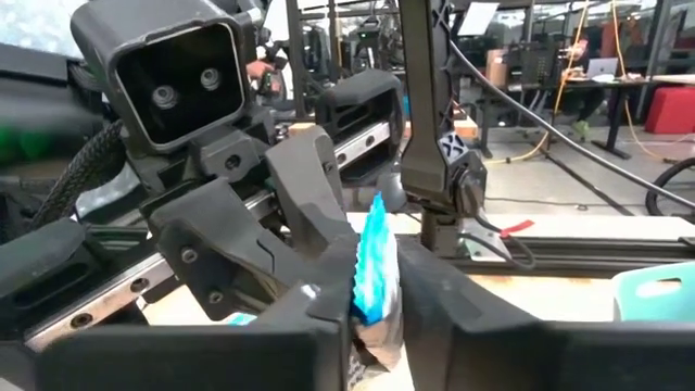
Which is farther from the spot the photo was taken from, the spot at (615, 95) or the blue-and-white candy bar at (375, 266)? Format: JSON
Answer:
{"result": "spot at (615, 95)"}
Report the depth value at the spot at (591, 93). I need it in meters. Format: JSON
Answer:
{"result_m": 3.66}
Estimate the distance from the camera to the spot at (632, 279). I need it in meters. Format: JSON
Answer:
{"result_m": 0.31}
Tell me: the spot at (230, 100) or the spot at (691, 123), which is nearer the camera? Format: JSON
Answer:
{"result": "spot at (230, 100)"}
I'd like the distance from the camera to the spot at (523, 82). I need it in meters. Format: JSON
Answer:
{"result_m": 3.36}
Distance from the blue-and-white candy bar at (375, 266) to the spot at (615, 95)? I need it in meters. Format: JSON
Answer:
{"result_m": 4.65}
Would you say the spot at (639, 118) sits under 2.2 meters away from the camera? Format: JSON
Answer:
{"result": false}
